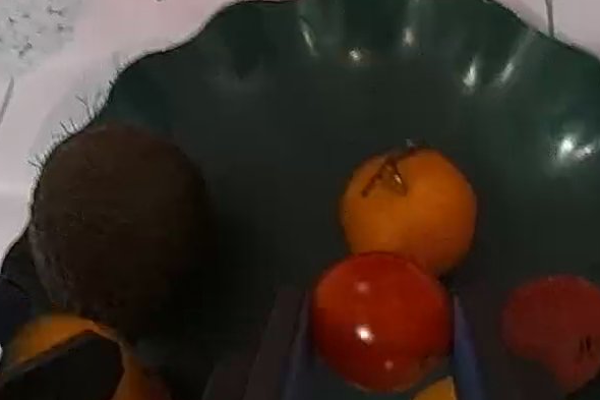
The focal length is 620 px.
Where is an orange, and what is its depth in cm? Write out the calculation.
Pixel: (408, 200)
Edges: (345, 188), (473, 223)
Apparent span = sqrt((473 - 345)^2 + (223 - 188)^2) = 133 px
Physical span ≈ 3.9 cm
Depth = focal length * physical span / apparent span = 620 * 3.9 / 133 = 18.2 cm
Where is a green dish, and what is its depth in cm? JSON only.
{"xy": [278, 99], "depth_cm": 22.6}
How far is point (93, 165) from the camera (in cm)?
17.2
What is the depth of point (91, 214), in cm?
16.8
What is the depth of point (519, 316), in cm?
16.1
